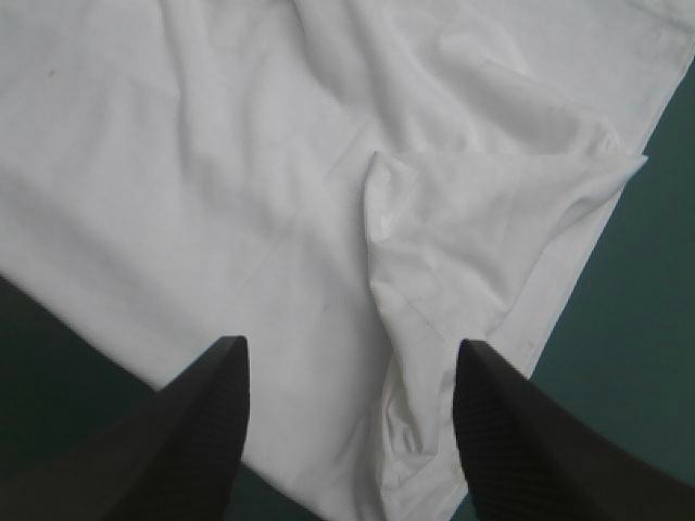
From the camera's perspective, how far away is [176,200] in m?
0.30

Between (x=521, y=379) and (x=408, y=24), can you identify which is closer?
(x=521, y=379)

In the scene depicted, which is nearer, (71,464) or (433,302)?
(71,464)

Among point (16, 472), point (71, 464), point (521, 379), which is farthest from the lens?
point (16, 472)

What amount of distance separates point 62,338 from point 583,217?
0.29m

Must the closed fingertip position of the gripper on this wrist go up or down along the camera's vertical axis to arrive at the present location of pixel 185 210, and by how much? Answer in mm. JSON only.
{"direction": "up", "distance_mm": 46}

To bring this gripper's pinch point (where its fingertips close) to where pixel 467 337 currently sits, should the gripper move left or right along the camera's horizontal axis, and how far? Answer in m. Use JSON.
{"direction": "right", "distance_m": 0.063}

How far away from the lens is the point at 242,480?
277 mm

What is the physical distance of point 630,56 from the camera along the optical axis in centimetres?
31.4

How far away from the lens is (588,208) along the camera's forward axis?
29.8cm

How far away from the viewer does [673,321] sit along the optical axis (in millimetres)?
286

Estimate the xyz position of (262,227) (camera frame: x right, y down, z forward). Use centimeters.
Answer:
(-4.7, -0.4, 29.9)

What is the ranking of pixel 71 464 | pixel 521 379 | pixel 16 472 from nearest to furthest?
pixel 71 464 < pixel 521 379 < pixel 16 472

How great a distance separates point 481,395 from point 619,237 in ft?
0.76

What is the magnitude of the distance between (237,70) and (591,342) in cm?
24.8

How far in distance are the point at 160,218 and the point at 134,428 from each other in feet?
0.77

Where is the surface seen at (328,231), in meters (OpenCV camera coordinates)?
(-0.010, -0.002, 0.298)

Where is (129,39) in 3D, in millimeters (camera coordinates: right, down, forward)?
(-128, -115, 319)

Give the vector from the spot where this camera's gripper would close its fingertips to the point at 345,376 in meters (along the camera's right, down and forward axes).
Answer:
(-0.002, 0.042, 0.161)

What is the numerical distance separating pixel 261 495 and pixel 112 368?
10.2 cm

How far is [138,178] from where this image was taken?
30.4cm

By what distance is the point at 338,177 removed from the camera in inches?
11.94

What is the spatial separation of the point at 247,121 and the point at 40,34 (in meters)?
0.14

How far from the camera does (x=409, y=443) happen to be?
0.905 feet

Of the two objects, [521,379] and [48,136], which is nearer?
[521,379]

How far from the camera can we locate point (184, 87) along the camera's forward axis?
313mm

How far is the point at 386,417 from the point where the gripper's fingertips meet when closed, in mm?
167
